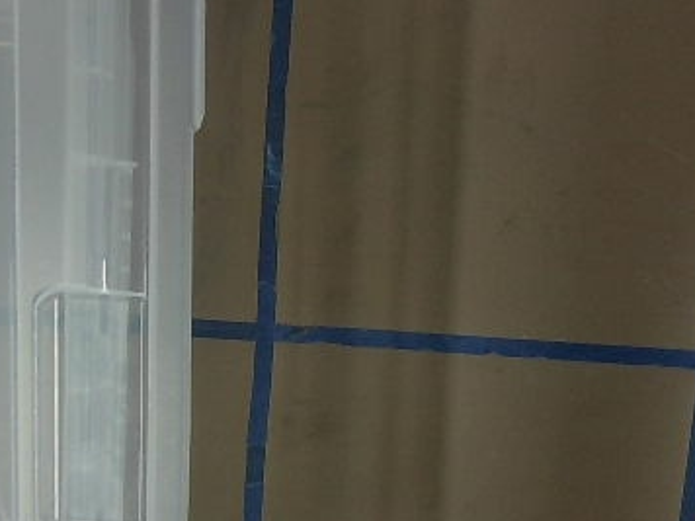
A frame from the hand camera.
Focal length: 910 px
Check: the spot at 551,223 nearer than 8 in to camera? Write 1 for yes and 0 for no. 0
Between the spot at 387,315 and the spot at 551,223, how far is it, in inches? 3.8 in.
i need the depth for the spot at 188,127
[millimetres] 319 mm.
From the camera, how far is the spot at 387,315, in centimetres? 48.3 cm.
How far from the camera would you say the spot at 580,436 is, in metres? 0.492 m.
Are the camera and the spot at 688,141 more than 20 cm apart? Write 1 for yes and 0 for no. 1
